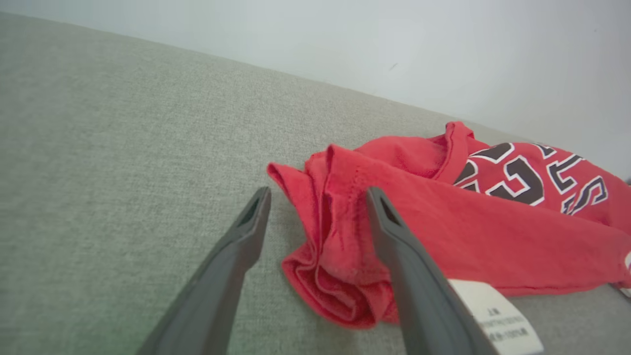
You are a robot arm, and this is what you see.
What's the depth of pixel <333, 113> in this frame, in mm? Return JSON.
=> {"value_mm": 222}
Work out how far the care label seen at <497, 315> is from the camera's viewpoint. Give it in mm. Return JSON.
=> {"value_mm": 87}
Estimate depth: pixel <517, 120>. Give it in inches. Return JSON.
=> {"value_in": 22.5}
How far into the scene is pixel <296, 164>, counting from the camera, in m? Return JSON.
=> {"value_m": 0.153}
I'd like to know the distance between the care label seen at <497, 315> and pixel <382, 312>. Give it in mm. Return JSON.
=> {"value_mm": 42}
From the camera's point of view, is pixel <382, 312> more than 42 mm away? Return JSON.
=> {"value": true}
